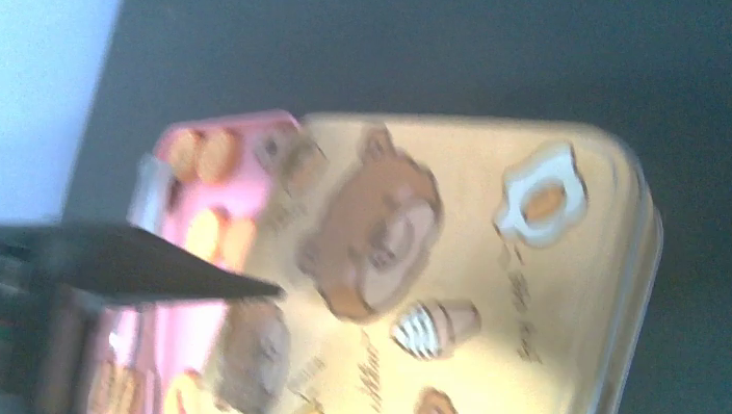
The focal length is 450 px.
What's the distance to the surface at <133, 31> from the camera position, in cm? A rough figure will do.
Maybe 62 centimetres.

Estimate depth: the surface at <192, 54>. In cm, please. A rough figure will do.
About 49 centimetres from the camera.

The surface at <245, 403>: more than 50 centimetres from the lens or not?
Nope

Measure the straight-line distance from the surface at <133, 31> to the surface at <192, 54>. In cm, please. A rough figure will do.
Best guess: 20 centimetres.

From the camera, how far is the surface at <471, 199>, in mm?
Close to 179 millimetres.

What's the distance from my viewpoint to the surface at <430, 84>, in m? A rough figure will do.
About 0.28 metres from the camera.

